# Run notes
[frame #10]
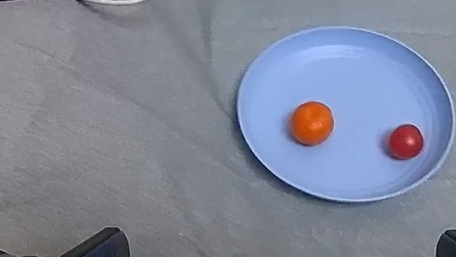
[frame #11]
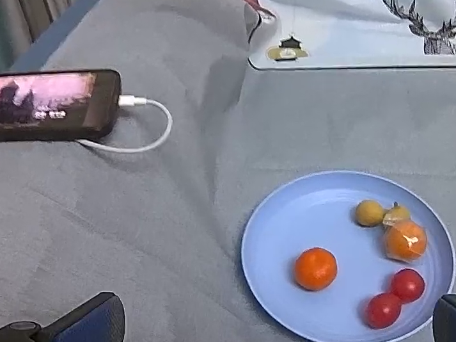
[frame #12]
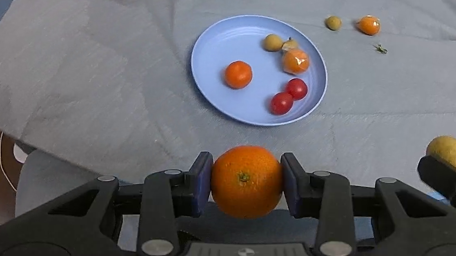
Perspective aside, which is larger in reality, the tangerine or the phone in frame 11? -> The phone.
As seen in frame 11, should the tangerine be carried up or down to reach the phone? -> Up.
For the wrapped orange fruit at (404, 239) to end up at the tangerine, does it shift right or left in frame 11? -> Left.
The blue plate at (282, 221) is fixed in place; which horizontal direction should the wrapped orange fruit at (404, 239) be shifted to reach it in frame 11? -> Left.
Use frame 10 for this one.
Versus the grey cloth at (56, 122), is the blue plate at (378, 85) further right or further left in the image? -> Right.
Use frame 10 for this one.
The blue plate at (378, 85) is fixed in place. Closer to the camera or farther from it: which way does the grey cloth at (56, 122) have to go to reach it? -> Farther.
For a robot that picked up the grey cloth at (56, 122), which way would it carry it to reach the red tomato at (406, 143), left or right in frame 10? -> Right.
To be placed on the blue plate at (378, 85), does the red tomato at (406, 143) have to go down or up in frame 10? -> Up.
